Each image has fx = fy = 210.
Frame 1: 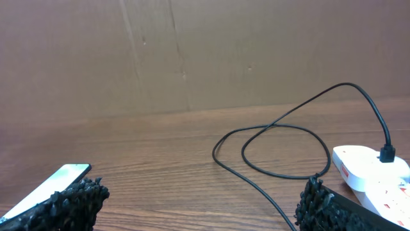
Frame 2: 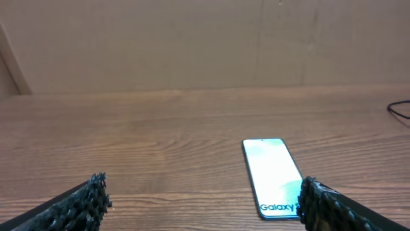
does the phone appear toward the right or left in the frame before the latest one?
left
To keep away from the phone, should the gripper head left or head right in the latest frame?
left
